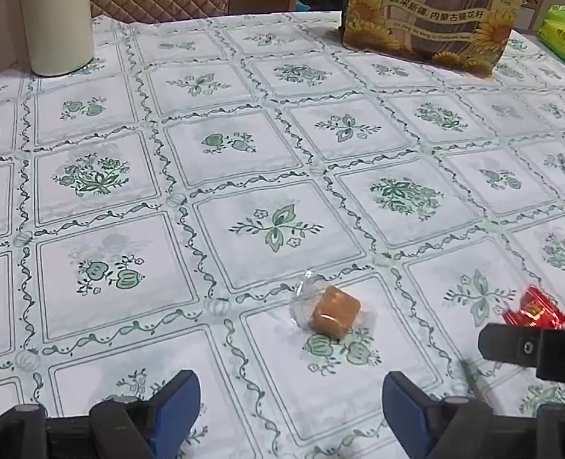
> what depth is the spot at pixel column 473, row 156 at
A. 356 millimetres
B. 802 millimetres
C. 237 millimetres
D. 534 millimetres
A
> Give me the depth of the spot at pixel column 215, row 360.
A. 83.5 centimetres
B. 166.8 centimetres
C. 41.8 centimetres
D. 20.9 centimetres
D
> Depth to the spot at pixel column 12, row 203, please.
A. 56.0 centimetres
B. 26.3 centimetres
B
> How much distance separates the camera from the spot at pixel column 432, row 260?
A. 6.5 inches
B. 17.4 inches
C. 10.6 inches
C
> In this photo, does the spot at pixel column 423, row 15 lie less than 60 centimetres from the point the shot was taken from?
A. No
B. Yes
B
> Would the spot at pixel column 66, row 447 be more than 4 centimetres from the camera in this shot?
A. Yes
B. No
A
